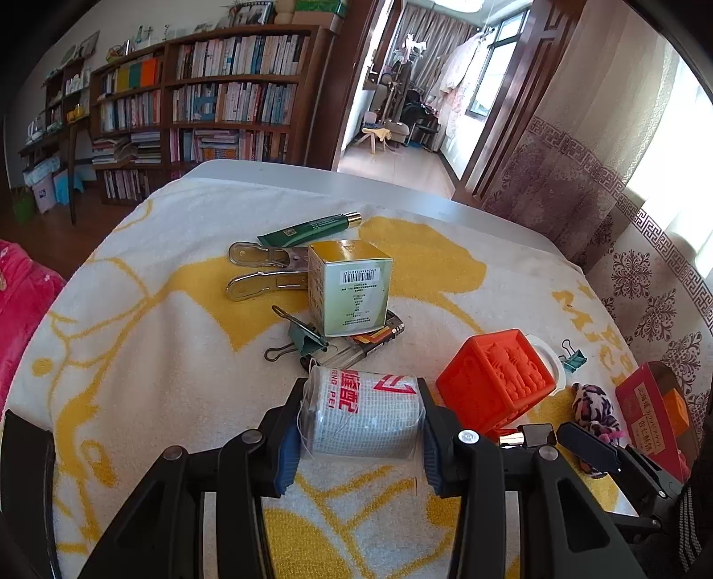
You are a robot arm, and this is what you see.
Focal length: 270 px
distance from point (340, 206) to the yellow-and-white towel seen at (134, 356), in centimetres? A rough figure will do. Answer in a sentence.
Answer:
The actual distance between point (340, 206) and the yellow-and-white towel seen at (134, 356) is close to 29 cm.
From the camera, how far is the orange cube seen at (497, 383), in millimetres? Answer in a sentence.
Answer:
The z-distance from the camera to the orange cube seen at (497, 383) is 136 mm.
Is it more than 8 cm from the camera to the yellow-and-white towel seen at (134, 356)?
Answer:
yes
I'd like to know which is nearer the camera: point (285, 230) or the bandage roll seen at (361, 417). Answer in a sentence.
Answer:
Depth-wise, of point (285, 230) and the bandage roll seen at (361, 417), the nearer is the bandage roll seen at (361, 417).
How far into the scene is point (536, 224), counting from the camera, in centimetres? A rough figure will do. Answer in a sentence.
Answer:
In camera coordinates, point (536, 224) has a depth of 53 cm.
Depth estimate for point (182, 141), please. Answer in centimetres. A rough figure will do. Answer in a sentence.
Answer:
From where the picture was taken, point (182, 141) is about 104 cm away.
